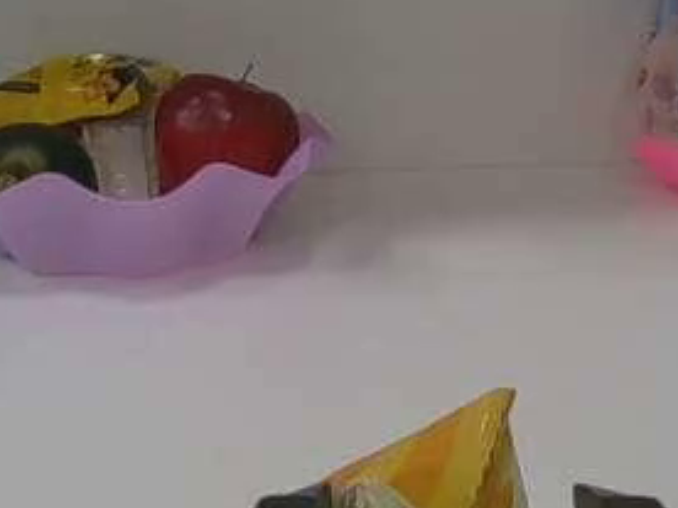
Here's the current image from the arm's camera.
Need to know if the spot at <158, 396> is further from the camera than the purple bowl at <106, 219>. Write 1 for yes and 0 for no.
0

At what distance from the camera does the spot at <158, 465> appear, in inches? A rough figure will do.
Close to 13 inches.

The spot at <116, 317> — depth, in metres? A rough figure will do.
I'd estimate 0.44 metres.

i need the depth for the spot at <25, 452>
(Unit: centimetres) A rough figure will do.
Maybe 34 centimetres.

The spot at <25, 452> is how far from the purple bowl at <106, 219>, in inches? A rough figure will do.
Approximately 5 inches.

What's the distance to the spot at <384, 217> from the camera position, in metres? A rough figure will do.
Roughly 0.57 metres from the viewpoint.

